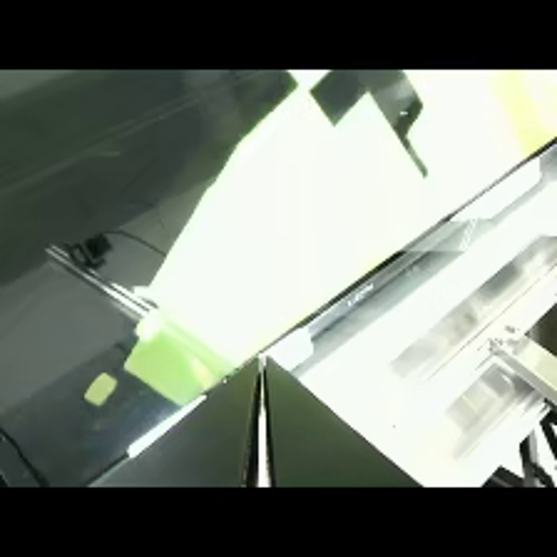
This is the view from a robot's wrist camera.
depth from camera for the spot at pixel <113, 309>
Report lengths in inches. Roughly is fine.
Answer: 13
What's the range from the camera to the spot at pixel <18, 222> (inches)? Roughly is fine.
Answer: 11
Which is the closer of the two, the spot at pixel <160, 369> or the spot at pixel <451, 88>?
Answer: spot at pixel <160, 369>
